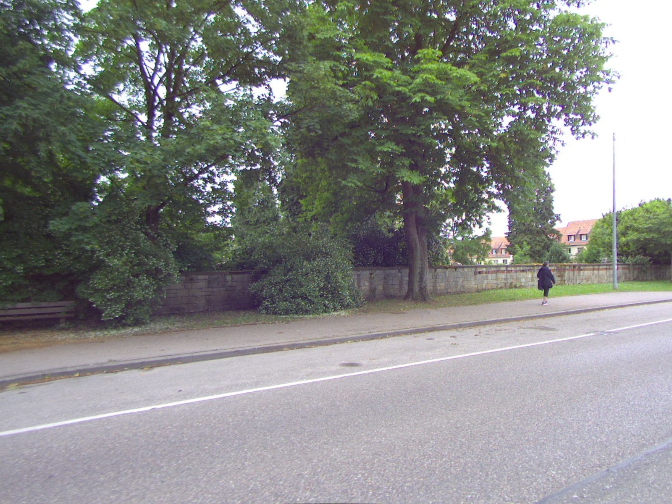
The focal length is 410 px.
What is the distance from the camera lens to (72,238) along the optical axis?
882cm

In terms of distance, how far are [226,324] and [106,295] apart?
288 cm

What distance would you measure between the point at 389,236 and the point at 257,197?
146 feet

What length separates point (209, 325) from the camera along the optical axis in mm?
10084

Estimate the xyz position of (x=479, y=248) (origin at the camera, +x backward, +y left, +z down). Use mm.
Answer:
(-66335, -22904, -468)

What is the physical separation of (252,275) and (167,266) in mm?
4380

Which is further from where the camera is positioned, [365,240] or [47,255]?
[365,240]

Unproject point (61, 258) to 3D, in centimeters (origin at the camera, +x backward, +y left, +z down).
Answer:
(-1002, 668, 17)

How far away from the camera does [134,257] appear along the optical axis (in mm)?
10329

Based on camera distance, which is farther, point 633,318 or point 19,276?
point 633,318

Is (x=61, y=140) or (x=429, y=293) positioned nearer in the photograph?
(x=61, y=140)

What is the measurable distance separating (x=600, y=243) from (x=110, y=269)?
127 feet

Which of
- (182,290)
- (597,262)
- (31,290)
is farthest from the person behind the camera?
(597,262)

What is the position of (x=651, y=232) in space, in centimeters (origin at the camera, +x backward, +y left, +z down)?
(-2891, -2192, -134)

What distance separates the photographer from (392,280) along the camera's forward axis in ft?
59.3

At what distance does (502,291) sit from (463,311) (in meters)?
7.00

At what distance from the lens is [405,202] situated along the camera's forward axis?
1597 cm

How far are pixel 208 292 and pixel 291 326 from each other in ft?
16.5

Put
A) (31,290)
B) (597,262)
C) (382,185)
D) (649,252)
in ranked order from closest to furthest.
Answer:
(31,290) → (382,185) → (597,262) → (649,252)

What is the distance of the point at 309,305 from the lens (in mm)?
12711

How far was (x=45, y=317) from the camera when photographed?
34.7 ft

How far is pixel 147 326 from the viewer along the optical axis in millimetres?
9766

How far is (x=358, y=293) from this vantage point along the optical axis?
1445cm
